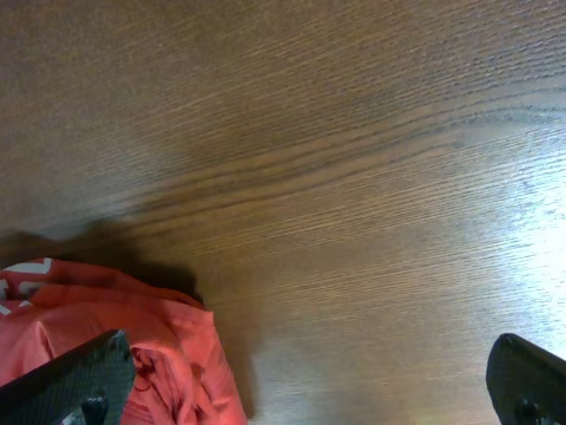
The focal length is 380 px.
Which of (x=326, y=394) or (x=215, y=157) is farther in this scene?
(x=326, y=394)

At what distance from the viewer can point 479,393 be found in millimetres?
287

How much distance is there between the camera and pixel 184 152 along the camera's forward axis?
0.784ft

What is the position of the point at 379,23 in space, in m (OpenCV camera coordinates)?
(0.047, -0.093, 0.183)

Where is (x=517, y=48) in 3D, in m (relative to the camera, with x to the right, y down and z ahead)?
(0.113, -0.079, 0.175)

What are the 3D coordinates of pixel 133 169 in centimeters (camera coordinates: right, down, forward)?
(-9.5, -2.8, 25.2)

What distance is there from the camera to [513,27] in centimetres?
17.1

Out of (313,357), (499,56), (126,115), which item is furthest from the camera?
(313,357)

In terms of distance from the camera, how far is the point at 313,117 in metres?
0.212

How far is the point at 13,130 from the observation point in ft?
0.843

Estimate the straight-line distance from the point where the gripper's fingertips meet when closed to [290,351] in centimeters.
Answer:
22.3

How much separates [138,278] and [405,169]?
0.690ft

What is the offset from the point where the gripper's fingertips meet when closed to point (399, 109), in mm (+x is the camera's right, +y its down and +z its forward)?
(56, -90, 105)

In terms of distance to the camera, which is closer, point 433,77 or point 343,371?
point 433,77

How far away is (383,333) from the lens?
0.907 ft

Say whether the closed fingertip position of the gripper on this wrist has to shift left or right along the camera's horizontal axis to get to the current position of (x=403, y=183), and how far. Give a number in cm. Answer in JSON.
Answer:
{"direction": "right", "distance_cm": 6.4}

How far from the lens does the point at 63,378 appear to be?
7.2 centimetres

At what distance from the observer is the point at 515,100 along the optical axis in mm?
186

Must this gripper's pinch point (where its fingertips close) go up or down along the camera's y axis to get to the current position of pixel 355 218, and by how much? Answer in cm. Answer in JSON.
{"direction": "up", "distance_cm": 3.1}

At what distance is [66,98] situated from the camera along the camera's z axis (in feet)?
0.781

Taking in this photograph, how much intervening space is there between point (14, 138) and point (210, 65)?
0.483 feet

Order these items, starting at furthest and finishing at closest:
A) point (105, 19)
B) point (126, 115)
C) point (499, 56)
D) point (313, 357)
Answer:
point (313, 357)
point (126, 115)
point (105, 19)
point (499, 56)

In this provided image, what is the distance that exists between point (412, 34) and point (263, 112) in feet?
0.286

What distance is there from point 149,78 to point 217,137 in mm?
49

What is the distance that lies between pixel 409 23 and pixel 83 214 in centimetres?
24.3

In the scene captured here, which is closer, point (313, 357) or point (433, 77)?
point (433, 77)

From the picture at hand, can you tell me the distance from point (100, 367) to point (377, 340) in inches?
9.21
